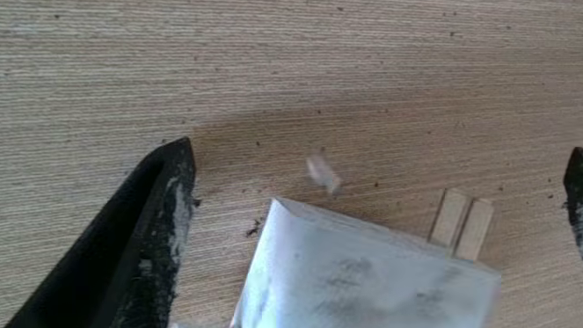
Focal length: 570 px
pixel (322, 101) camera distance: 15.1 centimetres
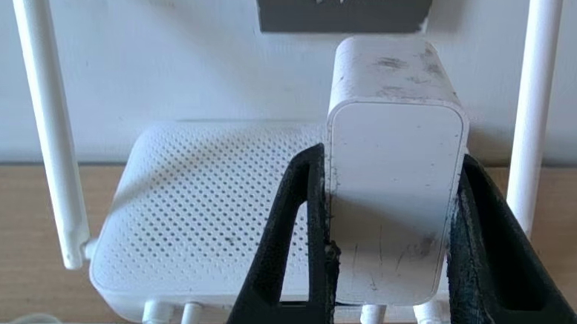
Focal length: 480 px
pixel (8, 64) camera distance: 27.4 centimetres
